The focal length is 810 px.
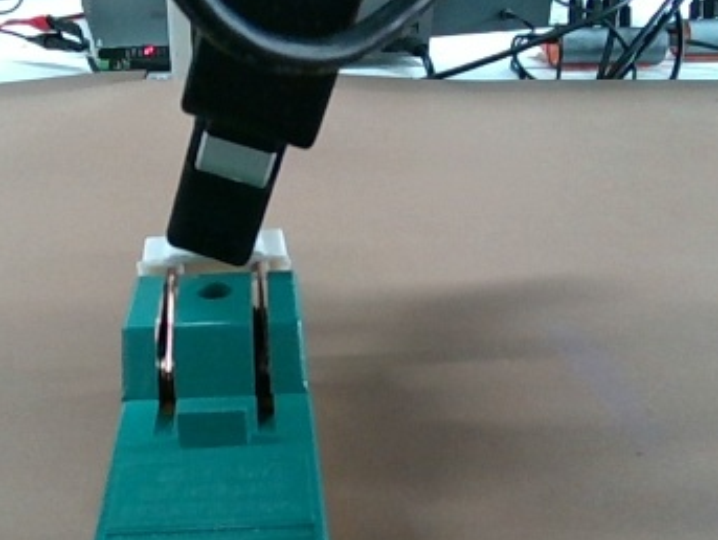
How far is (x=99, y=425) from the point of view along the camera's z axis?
0.215 metres

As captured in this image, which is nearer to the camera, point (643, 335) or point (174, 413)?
point (174, 413)

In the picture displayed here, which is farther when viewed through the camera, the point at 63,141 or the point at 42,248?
the point at 63,141

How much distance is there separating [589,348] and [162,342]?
14.7 cm

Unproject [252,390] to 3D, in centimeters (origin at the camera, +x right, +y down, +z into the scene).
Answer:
(-2.3, 2.6, 17.4)

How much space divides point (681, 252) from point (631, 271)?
0.032 meters

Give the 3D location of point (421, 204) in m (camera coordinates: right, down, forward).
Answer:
(0.028, -0.029, 0.376)

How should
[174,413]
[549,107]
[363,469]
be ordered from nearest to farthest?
1. [174,413]
2. [363,469]
3. [549,107]

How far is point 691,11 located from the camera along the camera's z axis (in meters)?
0.715

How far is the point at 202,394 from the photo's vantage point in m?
0.173

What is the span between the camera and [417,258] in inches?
12.71

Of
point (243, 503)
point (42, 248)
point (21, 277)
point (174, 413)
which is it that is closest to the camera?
point (243, 503)

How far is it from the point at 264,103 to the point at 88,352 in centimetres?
11.5

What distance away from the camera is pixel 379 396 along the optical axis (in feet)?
0.770

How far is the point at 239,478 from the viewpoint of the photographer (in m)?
0.152

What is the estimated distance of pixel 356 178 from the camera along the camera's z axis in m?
0.406

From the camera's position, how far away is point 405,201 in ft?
1.240

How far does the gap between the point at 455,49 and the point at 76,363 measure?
0.554m

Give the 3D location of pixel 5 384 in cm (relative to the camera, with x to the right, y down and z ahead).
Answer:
(-10.5, 3.4, 23.1)

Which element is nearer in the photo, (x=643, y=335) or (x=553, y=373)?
(x=553, y=373)

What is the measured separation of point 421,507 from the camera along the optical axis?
193 mm

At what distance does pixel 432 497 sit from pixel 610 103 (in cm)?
41.8

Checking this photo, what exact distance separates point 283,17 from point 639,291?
0.623ft
